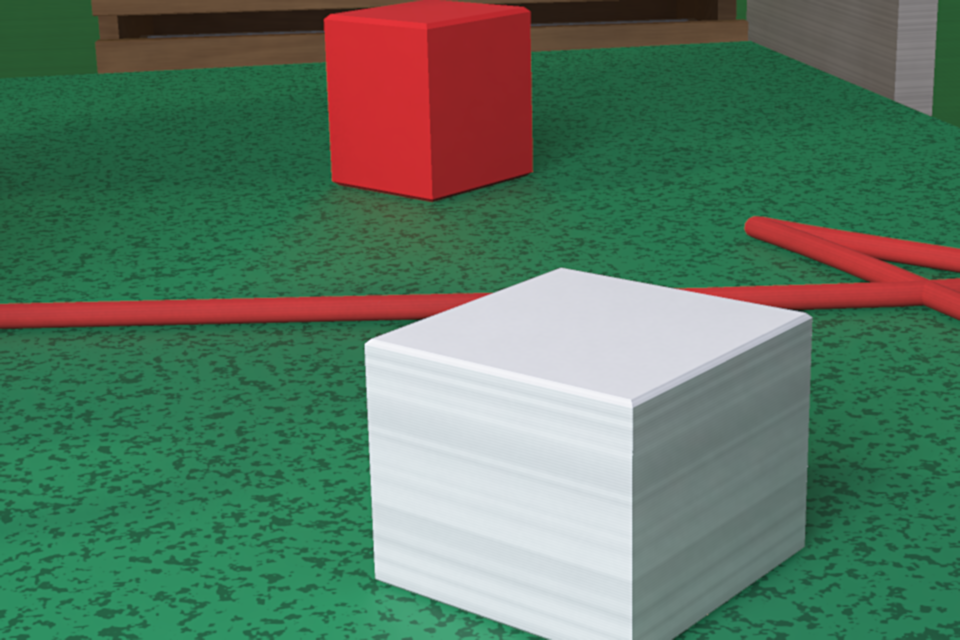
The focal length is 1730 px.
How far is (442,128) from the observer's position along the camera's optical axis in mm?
446

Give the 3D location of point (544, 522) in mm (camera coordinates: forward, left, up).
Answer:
(213, -8, -25)

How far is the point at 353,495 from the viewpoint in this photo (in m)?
0.265

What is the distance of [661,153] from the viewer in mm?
502

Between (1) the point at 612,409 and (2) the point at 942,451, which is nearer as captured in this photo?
(1) the point at 612,409

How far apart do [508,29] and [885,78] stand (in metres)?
1.358

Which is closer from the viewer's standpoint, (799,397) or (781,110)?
(799,397)

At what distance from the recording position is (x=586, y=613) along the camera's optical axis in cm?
21.2

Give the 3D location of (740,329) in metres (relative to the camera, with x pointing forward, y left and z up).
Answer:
(0.225, -0.034, -0.001)

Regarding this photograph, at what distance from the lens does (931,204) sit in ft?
1.426

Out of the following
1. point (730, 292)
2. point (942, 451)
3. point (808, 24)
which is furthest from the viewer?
point (808, 24)

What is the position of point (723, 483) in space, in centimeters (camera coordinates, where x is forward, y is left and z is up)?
(22.0, -3.1, -2.1)

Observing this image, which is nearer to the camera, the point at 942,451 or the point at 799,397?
the point at 799,397

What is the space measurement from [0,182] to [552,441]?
1.036 feet

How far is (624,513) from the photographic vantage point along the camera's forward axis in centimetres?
20.5

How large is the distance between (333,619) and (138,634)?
2.5 centimetres

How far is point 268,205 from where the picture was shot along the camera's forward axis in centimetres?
45.1

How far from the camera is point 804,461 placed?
9.34 inches

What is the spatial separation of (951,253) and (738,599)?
0.167m

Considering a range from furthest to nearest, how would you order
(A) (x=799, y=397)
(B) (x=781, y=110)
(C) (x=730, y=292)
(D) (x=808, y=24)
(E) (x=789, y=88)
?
(D) (x=808, y=24) → (E) (x=789, y=88) → (B) (x=781, y=110) → (C) (x=730, y=292) → (A) (x=799, y=397)

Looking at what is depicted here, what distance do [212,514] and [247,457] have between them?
0.075 feet

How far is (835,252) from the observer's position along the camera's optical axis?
0.377m

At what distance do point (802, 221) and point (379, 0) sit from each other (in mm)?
998
